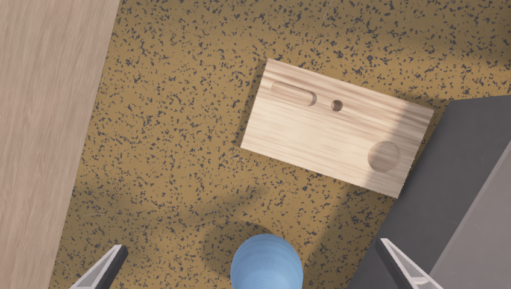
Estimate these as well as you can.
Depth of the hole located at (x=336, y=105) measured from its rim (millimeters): 6 mm
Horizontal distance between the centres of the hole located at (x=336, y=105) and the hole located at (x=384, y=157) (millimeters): 47 mm
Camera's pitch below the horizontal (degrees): 82 degrees
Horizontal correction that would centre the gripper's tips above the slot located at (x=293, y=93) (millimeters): 75 mm
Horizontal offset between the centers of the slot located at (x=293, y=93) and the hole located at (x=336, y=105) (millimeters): 30 mm
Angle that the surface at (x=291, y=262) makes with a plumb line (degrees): 26 degrees
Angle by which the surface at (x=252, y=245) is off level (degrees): 79 degrees
